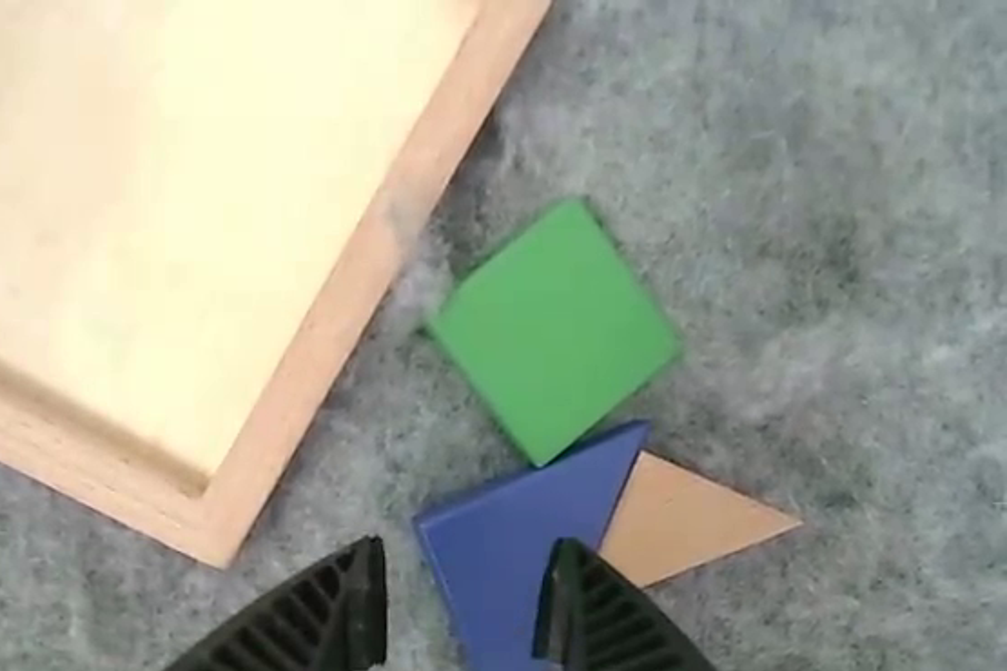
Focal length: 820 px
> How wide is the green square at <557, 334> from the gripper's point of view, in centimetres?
I'd estimate 3.6 centimetres.
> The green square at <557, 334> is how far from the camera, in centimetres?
Maybe 15.1 centimetres.
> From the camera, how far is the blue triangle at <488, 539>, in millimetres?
153 millimetres from the camera.
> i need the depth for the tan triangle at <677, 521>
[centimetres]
15.6 centimetres or so.
